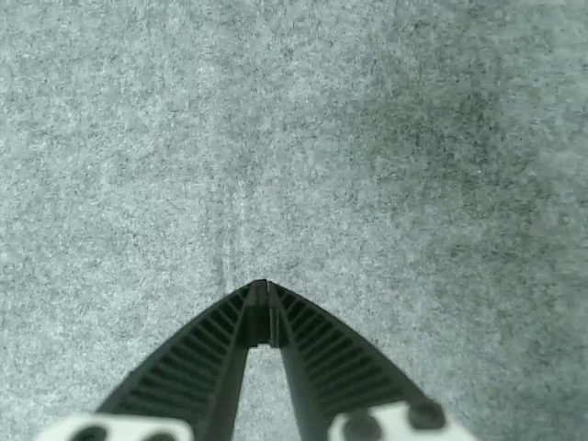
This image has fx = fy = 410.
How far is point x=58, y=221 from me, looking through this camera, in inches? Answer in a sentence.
The camera is 10.0 inches from point x=58, y=221.
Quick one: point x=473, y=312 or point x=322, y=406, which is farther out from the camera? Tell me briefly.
Point x=473, y=312, I'd say.
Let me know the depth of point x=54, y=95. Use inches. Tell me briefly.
Roughly 9.7 inches from the viewpoint.
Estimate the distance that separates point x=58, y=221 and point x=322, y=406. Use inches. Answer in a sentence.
The distance is about 9.0 inches.
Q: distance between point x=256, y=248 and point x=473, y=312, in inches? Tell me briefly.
Roughly 5.0 inches in a straight line.
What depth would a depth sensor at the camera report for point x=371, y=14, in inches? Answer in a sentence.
Point x=371, y=14 sits about 8.9 inches away.
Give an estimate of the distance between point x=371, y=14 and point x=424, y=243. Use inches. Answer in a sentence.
They're about 5.1 inches apart.
